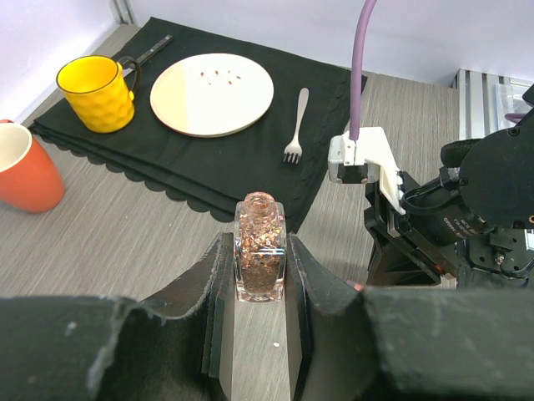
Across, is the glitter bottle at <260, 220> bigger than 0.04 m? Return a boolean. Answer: false
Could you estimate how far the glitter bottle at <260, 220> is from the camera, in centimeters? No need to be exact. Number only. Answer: 12
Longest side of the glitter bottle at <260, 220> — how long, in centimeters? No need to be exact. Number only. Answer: 4
